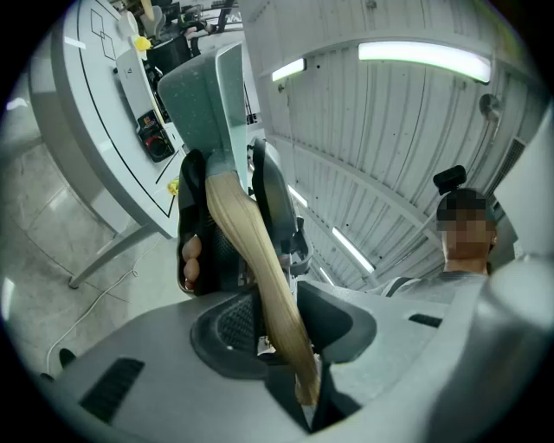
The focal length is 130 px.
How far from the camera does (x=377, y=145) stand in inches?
54.66

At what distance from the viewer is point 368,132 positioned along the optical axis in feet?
4.63

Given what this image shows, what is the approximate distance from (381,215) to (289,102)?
3.19 m

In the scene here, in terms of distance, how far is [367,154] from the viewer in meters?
1.61

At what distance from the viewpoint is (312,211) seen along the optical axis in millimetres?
4191

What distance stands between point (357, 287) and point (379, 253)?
188.8cm

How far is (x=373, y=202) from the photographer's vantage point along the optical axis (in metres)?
1.92

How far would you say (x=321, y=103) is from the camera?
1.80 metres

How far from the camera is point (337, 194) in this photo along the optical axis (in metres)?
2.72

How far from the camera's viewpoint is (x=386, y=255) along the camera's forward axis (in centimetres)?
202.2

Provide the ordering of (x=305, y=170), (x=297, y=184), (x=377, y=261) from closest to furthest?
(x=377, y=261) < (x=305, y=170) < (x=297, y=184)

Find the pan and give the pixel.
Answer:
[200, 104]

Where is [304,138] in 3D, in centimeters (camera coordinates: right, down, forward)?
(60.8, -194.8, 278.4)

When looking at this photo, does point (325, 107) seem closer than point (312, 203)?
Yes

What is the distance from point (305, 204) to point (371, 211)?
5.646 ft

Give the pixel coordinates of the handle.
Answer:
(259,268)

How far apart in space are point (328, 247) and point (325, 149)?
3044 mm

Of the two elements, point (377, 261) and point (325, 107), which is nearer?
point (325, 107)

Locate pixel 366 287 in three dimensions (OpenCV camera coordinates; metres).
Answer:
(2.412, 1.875, 2.950)
